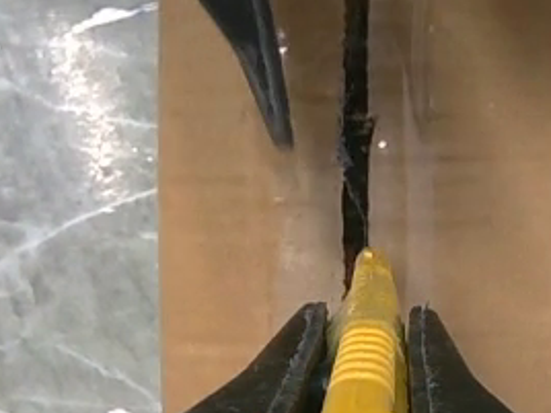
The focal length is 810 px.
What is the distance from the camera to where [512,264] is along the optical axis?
0.676 ft

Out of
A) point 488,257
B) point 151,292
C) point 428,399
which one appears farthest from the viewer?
point 151,292

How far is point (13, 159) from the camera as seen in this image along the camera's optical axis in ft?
1.24

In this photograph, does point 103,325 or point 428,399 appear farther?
point 103,325

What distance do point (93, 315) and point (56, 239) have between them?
3.8 centimetres

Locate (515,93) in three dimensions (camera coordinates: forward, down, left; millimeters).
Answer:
(212, -31, -65)

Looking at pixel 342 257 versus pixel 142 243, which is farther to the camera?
pixel 142 243

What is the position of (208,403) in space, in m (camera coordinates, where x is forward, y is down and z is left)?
(0.099, 0.024, 0.008)

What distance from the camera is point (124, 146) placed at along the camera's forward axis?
1.230 ft

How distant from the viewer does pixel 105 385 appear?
1.217 ft

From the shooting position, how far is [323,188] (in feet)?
0.71

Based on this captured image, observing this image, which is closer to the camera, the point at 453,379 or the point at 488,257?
the point at 453,379

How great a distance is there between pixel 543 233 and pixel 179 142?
3.92 inches

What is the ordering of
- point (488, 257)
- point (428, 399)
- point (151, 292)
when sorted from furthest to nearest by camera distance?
point (151, 292)
point (488, 257)
point (428, 399)

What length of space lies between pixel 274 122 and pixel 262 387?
98 mm

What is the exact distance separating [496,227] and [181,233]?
0.272ft

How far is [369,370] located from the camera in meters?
0.11

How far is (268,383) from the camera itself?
106mm

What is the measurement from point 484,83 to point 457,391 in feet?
0.43

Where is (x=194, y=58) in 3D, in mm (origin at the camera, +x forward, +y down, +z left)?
(223, -39, 21)

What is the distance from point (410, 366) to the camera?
0.402ft

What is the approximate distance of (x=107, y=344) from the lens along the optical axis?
1.220 ft

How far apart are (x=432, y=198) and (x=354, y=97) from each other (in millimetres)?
34
